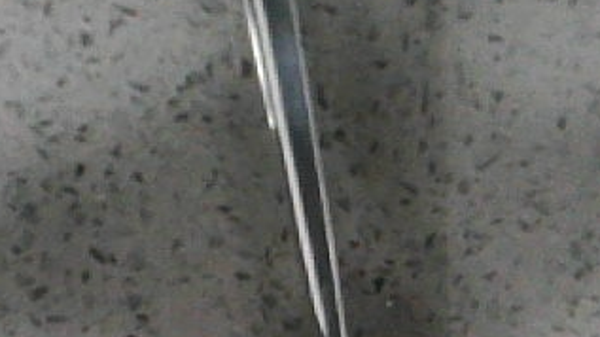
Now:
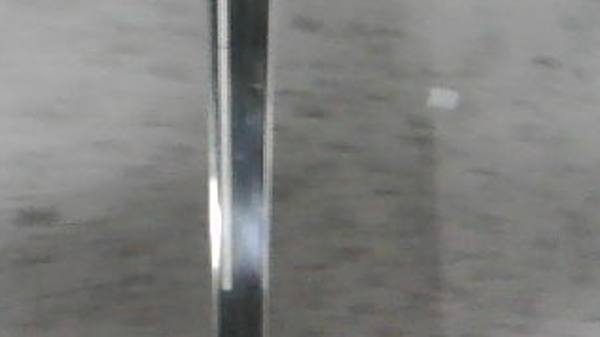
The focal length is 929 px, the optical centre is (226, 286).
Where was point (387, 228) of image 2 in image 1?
[372, 104]
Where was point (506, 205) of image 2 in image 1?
[517, 76]
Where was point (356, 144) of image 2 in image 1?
out of view
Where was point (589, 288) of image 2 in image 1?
out of view
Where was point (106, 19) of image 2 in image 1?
out of view
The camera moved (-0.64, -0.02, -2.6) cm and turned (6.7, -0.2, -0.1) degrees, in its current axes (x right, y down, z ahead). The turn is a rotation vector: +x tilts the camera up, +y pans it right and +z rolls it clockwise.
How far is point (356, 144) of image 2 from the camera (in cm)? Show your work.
Match in image 1: out of view, so can't triangulate
Depth ≈ 16.3 cm
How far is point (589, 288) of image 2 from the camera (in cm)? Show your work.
Match in image 1: out of view, so can't triangulate
Depth ≈ 17.8 cm
